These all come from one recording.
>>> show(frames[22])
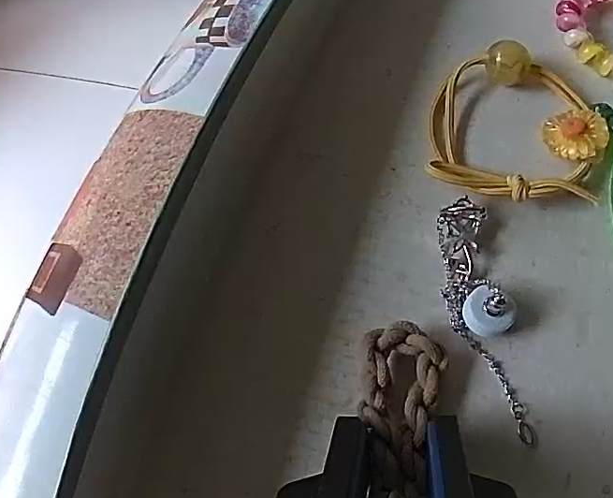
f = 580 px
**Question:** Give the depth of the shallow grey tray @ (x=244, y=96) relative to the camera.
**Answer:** About 136 millimetres

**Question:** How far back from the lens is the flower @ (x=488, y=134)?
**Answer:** About 152 millimetres

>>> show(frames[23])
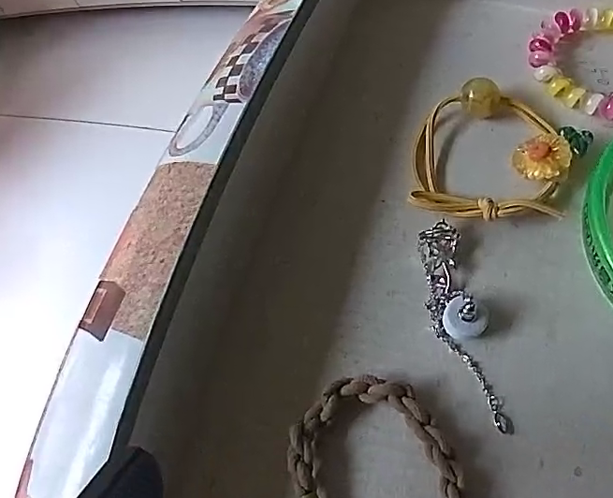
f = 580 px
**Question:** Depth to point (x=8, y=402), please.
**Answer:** About 870 millimetres

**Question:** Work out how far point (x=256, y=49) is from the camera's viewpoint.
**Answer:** About 228 millimetres

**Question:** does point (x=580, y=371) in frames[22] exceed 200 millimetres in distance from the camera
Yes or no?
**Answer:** No

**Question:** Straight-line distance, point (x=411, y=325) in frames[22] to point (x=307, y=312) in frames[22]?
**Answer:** About 25 millimetres

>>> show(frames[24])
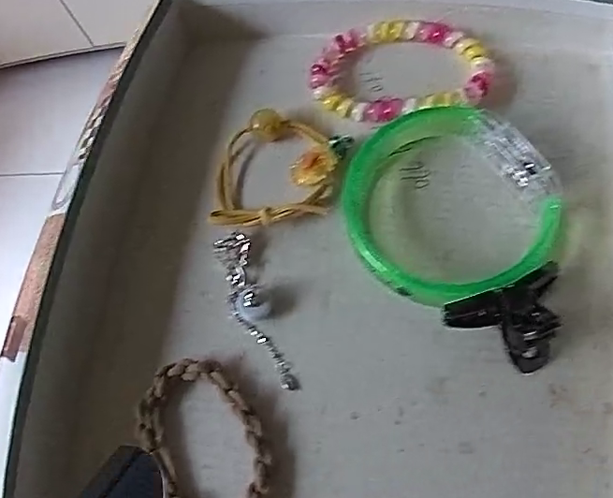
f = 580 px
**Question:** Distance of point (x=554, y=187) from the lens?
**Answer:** About 186 millimetres

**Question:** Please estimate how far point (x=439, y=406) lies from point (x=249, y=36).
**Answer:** About 191 millimetres

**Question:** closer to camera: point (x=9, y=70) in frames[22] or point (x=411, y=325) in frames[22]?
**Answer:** Point (x=411, y=325) in frames[22]

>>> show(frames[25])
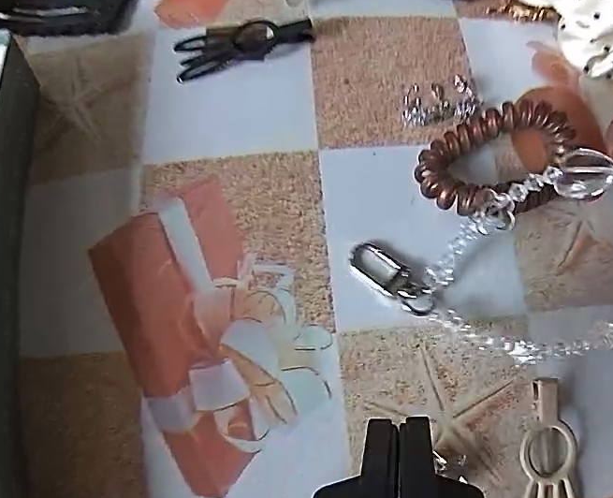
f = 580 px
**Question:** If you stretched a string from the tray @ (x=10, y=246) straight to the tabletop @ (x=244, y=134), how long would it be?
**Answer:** About 93 millimetres

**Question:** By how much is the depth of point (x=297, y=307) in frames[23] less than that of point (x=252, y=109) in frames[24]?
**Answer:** 76 millimetres

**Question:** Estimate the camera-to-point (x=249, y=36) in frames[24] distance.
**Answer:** About 265 millimetres

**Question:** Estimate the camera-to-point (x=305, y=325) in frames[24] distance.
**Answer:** About 199 millimetres

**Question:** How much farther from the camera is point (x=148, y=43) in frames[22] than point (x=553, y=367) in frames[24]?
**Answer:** 790 millimetres

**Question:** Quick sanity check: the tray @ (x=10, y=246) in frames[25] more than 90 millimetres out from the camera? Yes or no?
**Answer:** Yes

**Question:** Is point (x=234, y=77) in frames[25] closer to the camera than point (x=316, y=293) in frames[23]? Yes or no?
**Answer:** No

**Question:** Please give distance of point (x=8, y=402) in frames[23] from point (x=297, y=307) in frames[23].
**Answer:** About 902 millimetres

